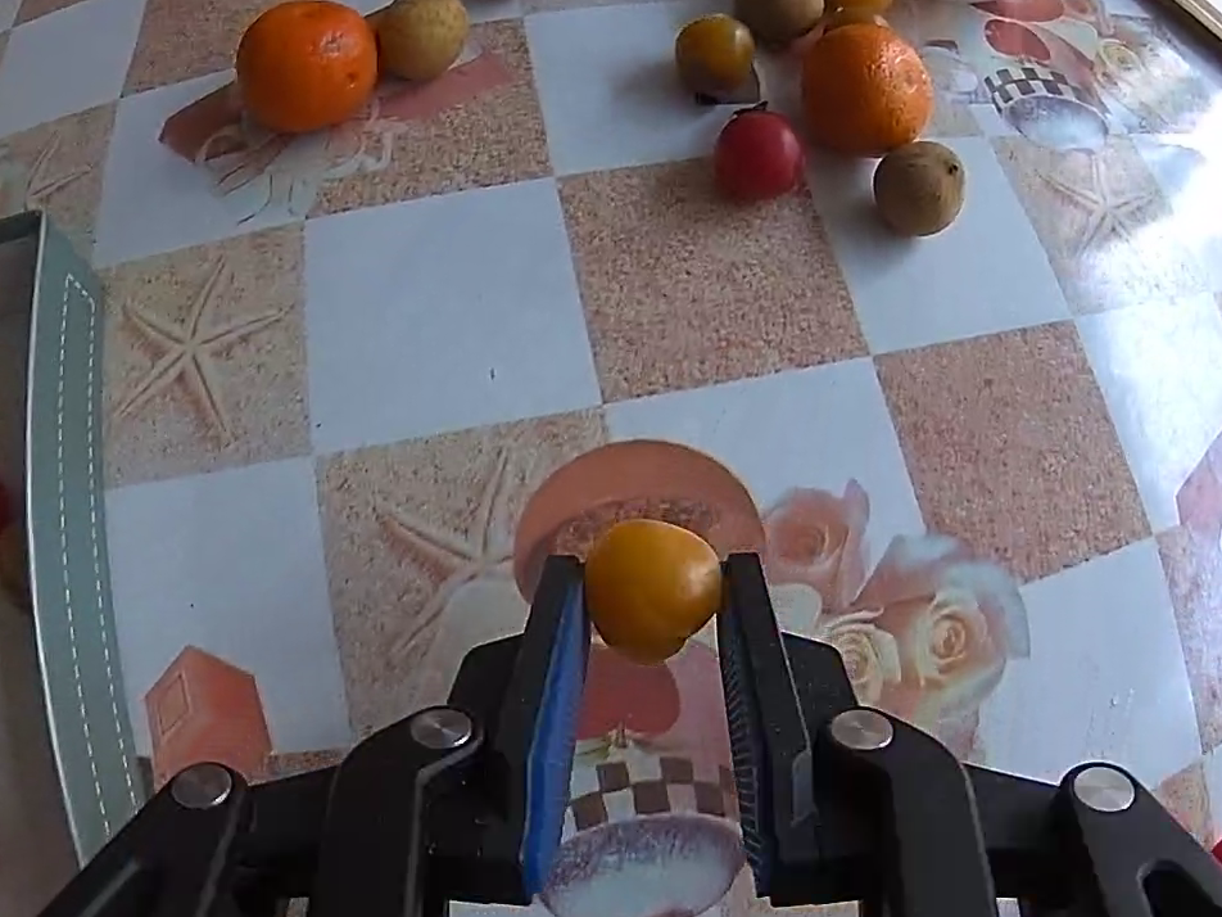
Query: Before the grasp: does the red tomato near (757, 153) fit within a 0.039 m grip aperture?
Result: yes
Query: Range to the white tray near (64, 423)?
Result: around 0.140 m
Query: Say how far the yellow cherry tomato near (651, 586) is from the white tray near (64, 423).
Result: around 0.135 m
